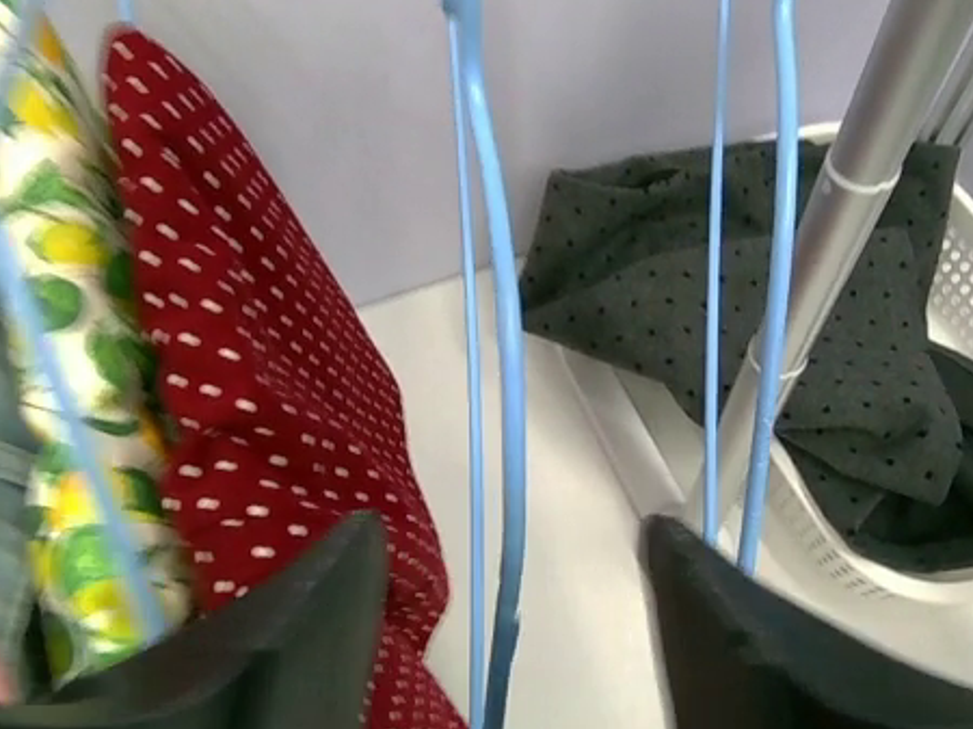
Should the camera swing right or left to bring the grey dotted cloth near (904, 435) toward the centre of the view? Right
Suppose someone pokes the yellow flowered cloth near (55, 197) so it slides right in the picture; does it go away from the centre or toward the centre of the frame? Toward the centre
